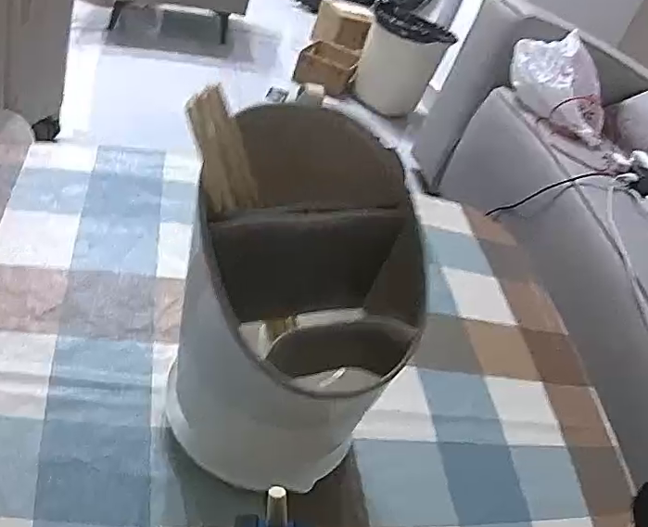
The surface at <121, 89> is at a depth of 1.3 metres.
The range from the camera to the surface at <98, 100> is 1.2 metres.
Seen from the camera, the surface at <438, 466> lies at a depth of 0.4 metres.
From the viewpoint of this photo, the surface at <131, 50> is 1.5 metres away.
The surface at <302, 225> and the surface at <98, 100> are 1.2 metres apart.
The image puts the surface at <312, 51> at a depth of 1.7 metres.
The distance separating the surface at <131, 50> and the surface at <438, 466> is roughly 1.5 metres.
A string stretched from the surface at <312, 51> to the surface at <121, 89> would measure 0.6 metres.
